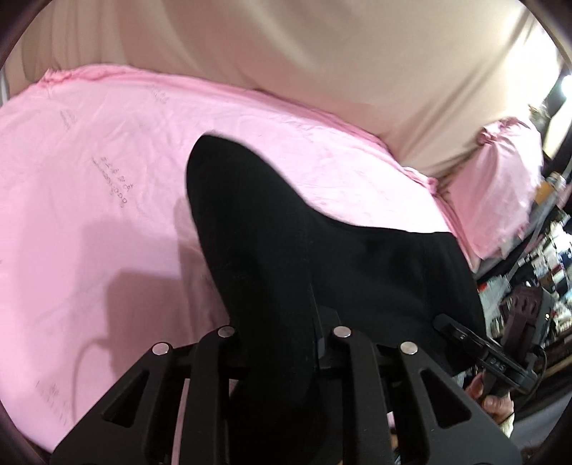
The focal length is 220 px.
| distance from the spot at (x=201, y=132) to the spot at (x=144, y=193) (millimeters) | 170 |
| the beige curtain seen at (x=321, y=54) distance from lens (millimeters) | 328 |
